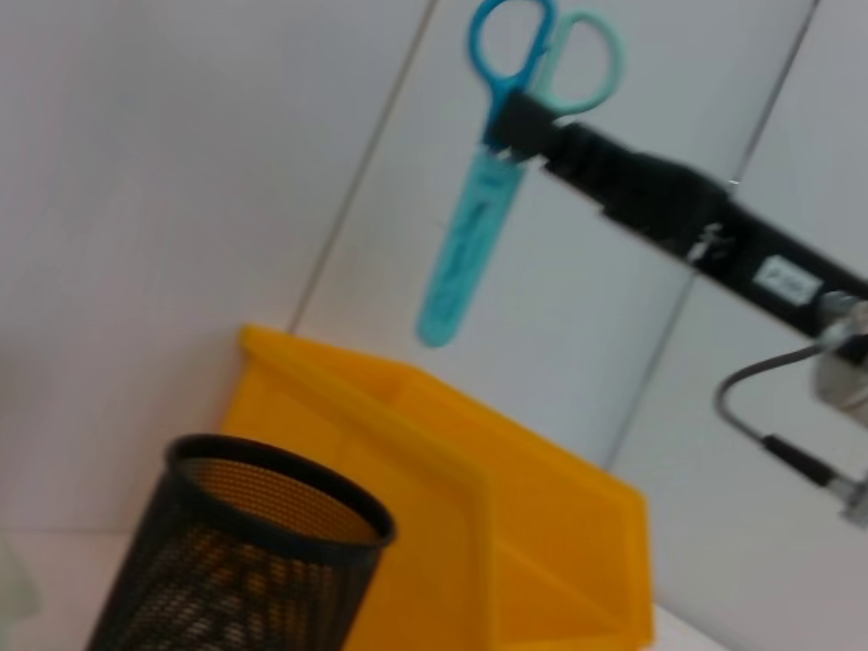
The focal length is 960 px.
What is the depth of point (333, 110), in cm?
50.4
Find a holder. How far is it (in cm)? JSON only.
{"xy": [247, 558], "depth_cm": 29.3}
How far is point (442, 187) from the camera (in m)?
0.58
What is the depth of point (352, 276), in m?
0.56
